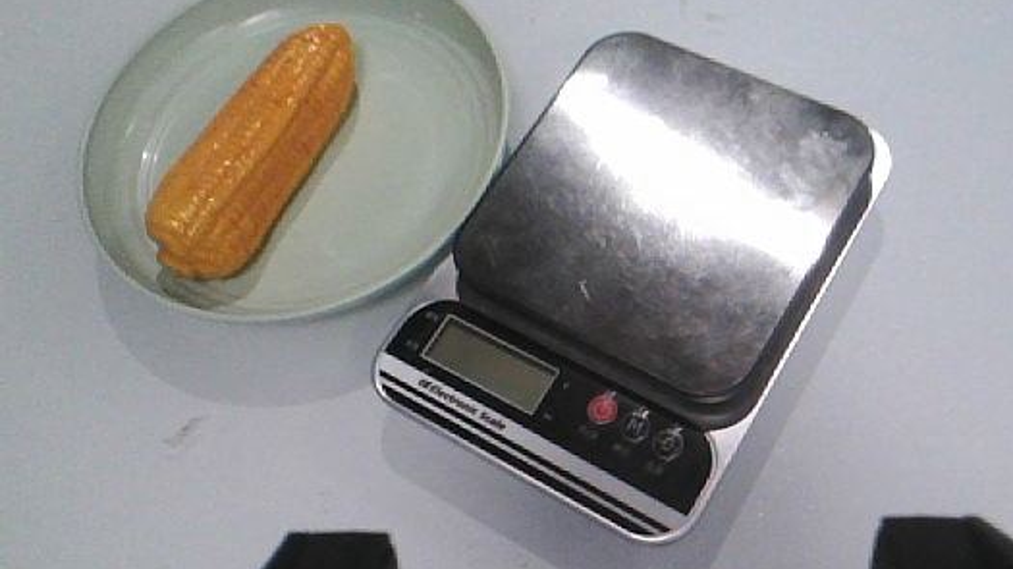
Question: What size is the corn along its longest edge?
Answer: Roughly 133 millimeters

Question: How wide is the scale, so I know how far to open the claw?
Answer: Roughly 142 millimeters

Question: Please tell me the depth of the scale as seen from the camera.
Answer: Roughly 365 millimeters

